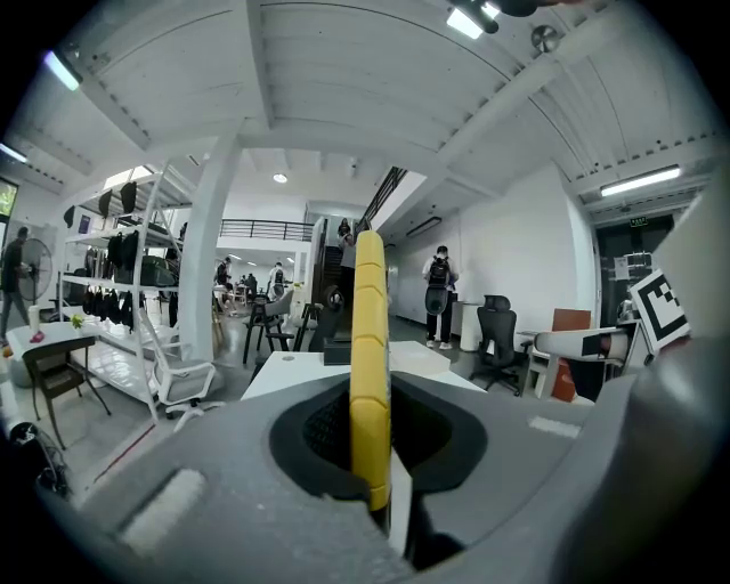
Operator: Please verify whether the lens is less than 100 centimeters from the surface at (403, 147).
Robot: Nope.
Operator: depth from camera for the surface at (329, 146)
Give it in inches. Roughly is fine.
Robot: 60 inches.
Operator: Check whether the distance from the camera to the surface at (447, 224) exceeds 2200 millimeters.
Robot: Yep.
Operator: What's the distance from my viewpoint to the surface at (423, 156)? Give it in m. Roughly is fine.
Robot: 1.69 meters.
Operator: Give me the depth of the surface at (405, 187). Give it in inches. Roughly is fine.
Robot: 102 inches.
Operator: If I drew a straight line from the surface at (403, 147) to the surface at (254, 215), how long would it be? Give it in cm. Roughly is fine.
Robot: 536 centimeters.
